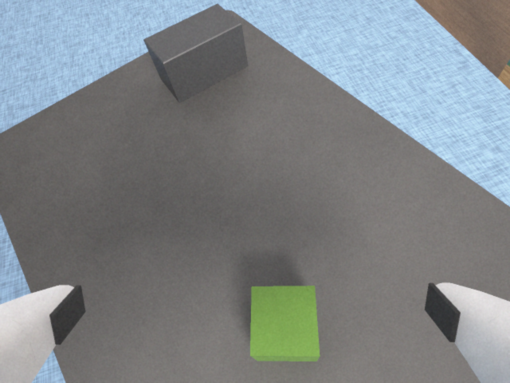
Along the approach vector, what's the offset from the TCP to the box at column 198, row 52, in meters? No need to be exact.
Ignoring sideways offset, the box at column 198, row 52 is ahead of the fingertips along the gripper's axis by 0.21 meters.

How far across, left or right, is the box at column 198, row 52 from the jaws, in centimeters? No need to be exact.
The lateral shift required before the jaws line up with the box at column 198, row 52 is 5 centimeters left.

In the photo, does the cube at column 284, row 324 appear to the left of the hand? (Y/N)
N.

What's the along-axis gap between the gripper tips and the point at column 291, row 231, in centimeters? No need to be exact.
Projected onto the approach axis, the distance from the fingertips to the point at column 291, row 231 comes to 12 centimeters.

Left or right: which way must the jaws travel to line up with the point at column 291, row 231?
To bring the tool in line with the point at column 291, row 231, nudge it right.

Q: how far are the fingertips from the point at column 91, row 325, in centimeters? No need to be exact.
Measured at the fingertips, my distance to the point at column 91, row 325 is 16 centimeters.

